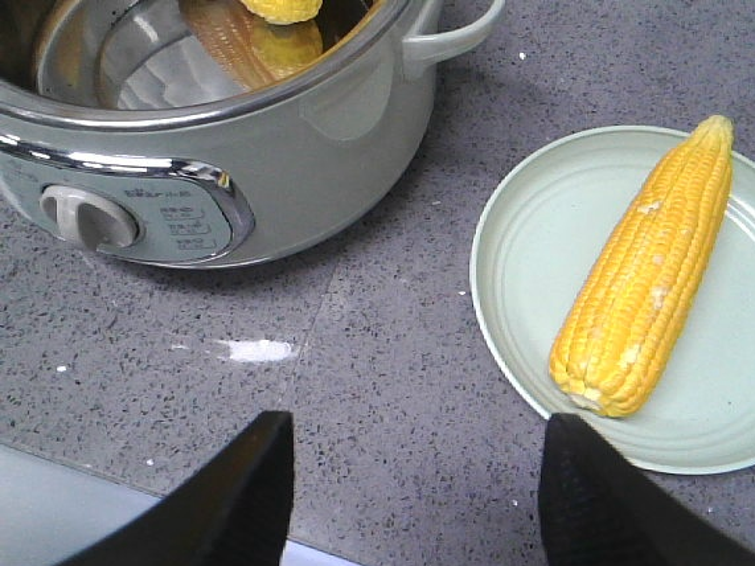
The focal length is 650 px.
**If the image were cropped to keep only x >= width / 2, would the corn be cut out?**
no

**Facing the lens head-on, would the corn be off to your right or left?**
left

